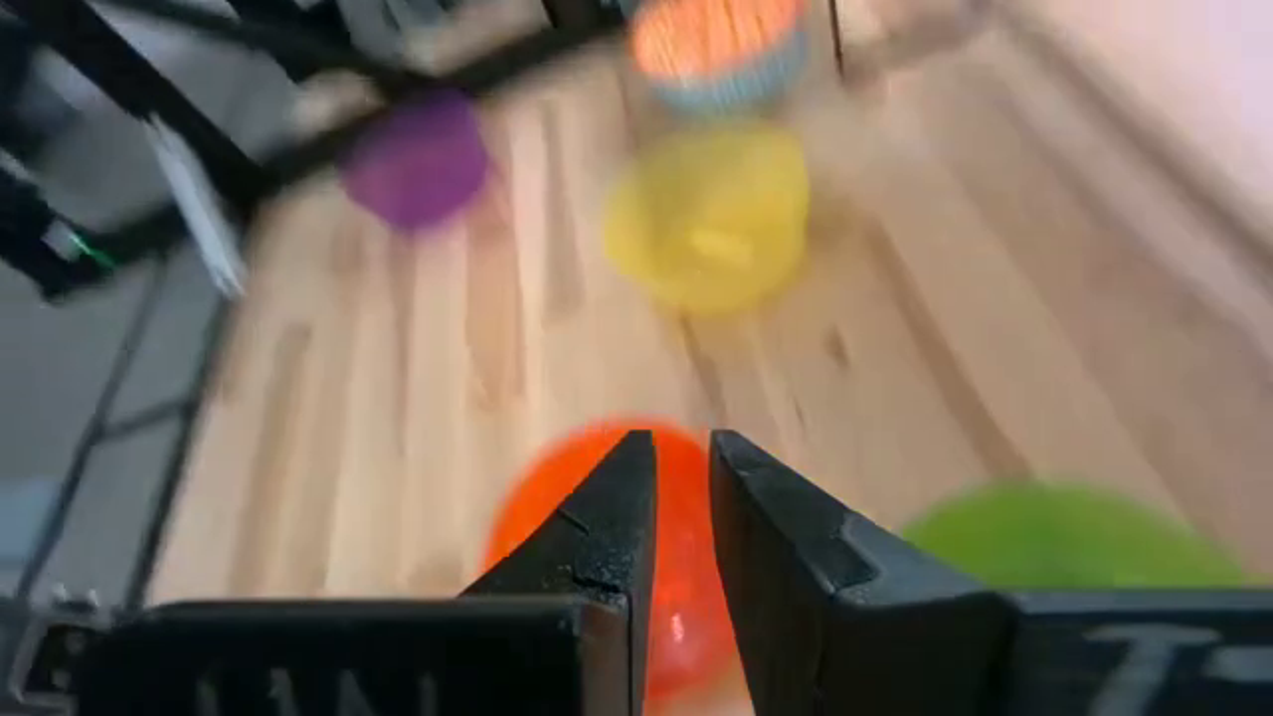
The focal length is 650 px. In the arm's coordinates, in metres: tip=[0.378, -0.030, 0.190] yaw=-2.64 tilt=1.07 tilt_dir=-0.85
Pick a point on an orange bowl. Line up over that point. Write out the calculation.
Orange bowl: at (691, 633)
Going straight down, the gripper lands at: (843, 687)
Offset right in the picture ≈ -0.057 m
Offset up in the picture ≈ 0.025 m
Picture right, in the arm's axes = (cos(yaw), sin(yaw)) = (cos(-2.64), sin(-2.64)) = (-0.877, -0.481)
Picture up, in the arm's axes = (-sin(yaw), cos(yaw)) = (0.481, -0.877)
Move = offset right × picture right + offset up × picture up = -0.057 × (-0.877, -0.481) + 0.025 × (0.481, -0.877) = (0.062, 0.005) m
Target = tip + move = (0.378, -0.030) + (0.062, 0.005) = (0.440, -0.025) m
Distance to move = √(0.062² + 0.005²) = 0.062 m
Already lined up (within 0.02 m)? 0.062 ≥ 0.02, so no
